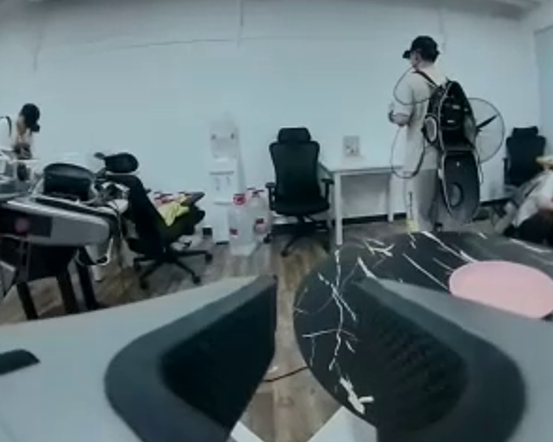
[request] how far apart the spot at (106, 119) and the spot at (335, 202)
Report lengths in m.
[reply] 2.548 m
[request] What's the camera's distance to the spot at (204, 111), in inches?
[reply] 108.4 in
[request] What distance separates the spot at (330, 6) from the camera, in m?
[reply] 2.445 m
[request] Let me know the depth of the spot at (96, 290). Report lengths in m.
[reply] 2.031 m
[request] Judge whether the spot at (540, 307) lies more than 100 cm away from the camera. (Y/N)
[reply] N
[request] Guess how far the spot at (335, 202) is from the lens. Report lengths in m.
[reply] 2.525 m
